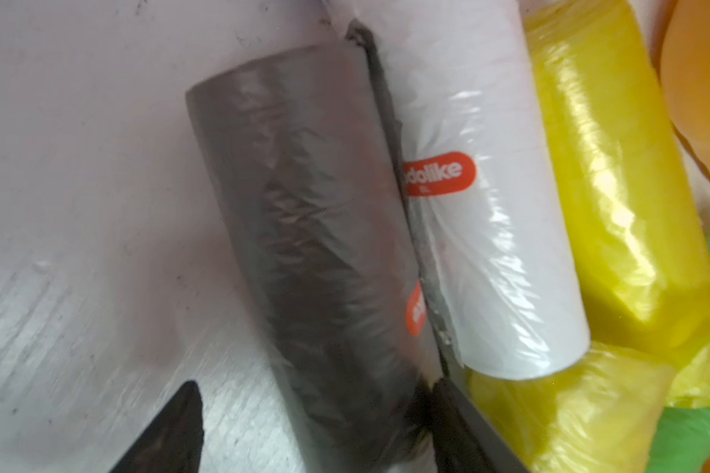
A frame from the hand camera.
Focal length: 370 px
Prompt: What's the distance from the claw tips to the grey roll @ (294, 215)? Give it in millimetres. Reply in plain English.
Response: Roughly 50 millimeters.

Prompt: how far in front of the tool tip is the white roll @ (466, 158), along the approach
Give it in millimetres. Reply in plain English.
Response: Looks like 26 millimeters.

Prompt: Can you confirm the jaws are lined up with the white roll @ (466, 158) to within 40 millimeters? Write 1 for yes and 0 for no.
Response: 0

